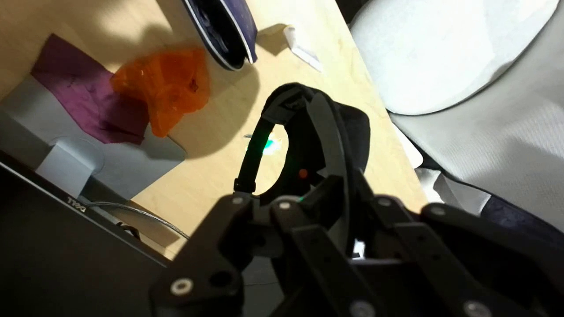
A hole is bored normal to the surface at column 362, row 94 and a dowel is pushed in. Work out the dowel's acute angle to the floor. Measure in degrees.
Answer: 90
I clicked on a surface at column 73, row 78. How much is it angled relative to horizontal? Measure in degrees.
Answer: 25
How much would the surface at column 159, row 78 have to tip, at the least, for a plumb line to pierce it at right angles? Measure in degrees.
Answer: 23
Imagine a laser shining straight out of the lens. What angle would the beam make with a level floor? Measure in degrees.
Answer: 52
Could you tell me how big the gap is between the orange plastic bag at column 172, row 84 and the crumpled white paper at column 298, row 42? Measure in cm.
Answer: 12
